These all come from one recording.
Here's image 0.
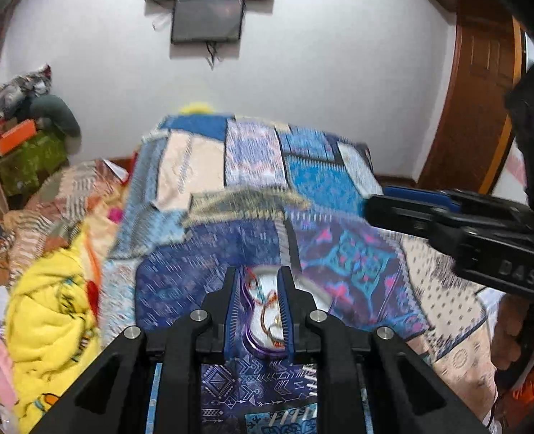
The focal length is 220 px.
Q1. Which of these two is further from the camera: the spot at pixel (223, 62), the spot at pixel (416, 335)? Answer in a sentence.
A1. That would be the spot at pixel (223, 62).

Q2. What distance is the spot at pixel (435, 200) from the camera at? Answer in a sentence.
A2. Its depth is about 11.6 centimeters.

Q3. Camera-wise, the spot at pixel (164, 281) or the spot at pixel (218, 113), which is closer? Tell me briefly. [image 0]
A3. the spot at pixel (164, 281)

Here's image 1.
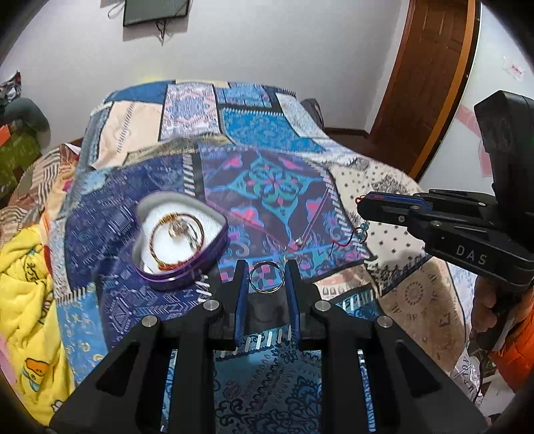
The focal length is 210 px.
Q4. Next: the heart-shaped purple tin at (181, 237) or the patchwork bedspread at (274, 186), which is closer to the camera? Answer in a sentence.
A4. The closer one is the heart-shaped purple tin.

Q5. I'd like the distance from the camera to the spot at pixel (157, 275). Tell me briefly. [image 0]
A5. Somewhere near 23.7 centimeters.

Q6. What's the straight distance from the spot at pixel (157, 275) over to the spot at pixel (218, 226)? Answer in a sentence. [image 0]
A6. My estimate is 10.8 centimeters.

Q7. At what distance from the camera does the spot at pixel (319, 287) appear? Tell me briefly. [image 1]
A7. Maybe 20.2 centimeters.

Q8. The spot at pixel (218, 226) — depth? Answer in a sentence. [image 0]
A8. It's roughly 30.2 centimeters from the lens.

